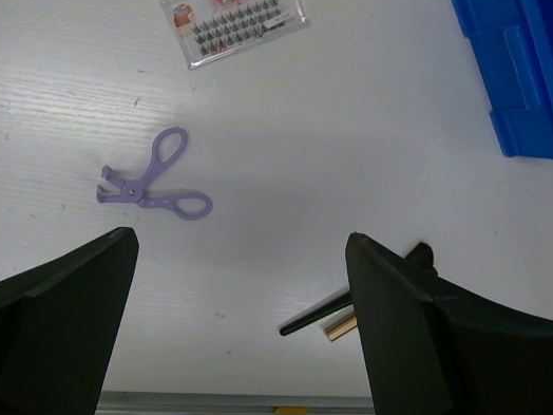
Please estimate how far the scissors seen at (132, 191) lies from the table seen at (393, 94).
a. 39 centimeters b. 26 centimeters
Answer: b. 26 centimeters
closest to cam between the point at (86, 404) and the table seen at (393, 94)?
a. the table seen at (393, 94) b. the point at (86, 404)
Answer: b. the point at (86, 404)
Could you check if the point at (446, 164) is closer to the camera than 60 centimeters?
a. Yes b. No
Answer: a. Yes
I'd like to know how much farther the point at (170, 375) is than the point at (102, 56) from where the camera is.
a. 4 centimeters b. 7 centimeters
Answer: b. 7 centimeters
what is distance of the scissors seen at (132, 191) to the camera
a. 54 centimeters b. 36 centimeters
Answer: b. 36 centimeters
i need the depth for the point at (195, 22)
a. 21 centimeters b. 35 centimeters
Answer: b. 35 centimeters
